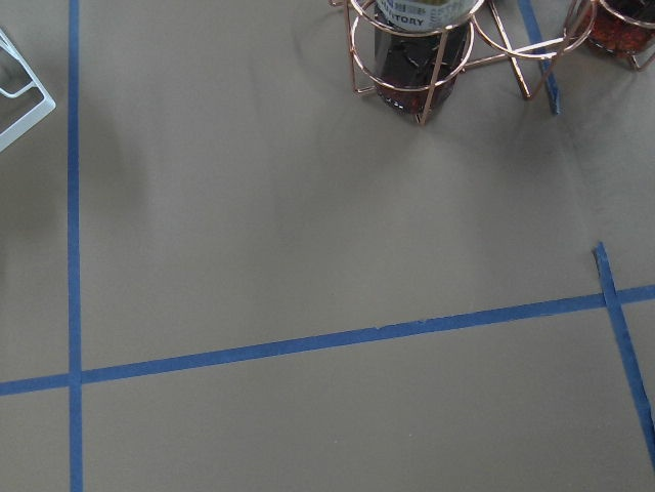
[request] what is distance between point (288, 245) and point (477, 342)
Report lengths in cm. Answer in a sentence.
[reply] From point (288, 245) to point (477, 342) it is 16 cm.
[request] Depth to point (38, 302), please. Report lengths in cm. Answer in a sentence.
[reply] The depth of point (38, 302) is 38 cm.
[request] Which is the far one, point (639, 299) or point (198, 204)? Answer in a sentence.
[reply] Of point (639, 299) and point (198, 204), the more remote from the camera is point (198, 204).
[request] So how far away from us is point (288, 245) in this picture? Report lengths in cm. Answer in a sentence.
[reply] From the viewpoint of this photo, point (288, 245) is 37 cm away.
